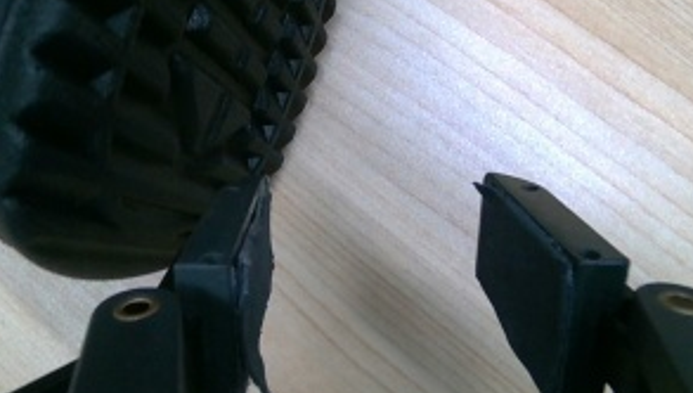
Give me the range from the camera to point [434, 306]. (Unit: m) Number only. 0.144
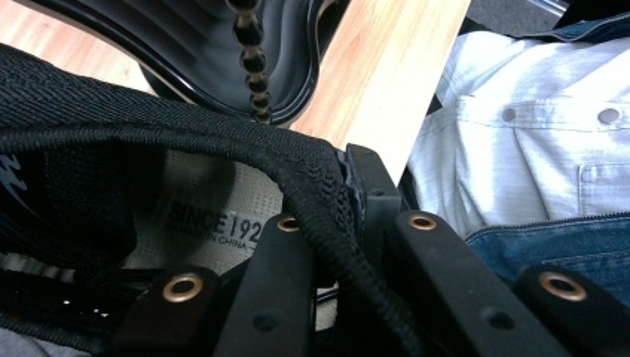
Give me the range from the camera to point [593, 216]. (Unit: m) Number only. 0.327
